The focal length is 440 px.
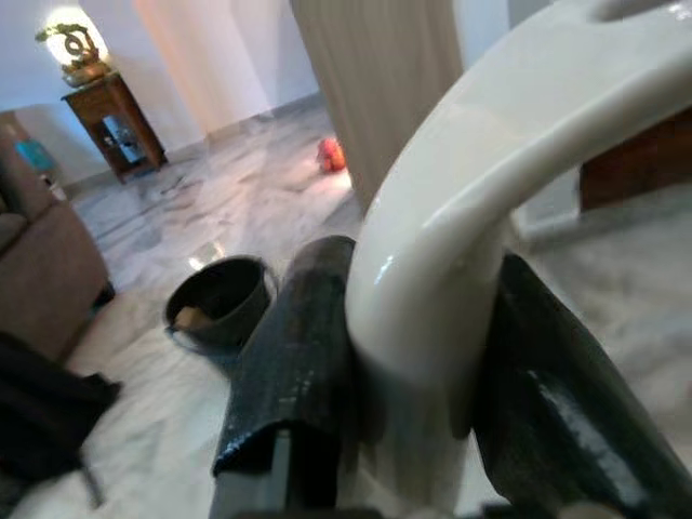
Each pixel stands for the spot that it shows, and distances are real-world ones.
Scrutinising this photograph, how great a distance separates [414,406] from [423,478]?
0.065 feet

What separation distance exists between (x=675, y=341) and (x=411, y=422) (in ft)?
3.530

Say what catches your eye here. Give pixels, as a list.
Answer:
- black bucket (222,307)
- curved white dustpan handle (487,185)

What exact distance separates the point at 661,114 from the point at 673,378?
1024 mm

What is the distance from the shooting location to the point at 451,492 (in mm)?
84

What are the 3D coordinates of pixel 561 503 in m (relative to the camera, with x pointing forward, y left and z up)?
(0.070, -0.034, -0.040)

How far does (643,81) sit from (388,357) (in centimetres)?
4.9

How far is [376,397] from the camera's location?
63 mm

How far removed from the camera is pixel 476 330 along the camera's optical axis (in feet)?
0.198

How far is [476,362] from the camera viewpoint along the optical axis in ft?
0.209

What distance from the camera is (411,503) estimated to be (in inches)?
3.10

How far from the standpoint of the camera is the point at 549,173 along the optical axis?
0.223 feet

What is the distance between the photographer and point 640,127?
0.213 ft

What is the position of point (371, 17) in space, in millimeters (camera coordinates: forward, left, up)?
(1191, -67, 637)

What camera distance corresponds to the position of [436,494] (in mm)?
80
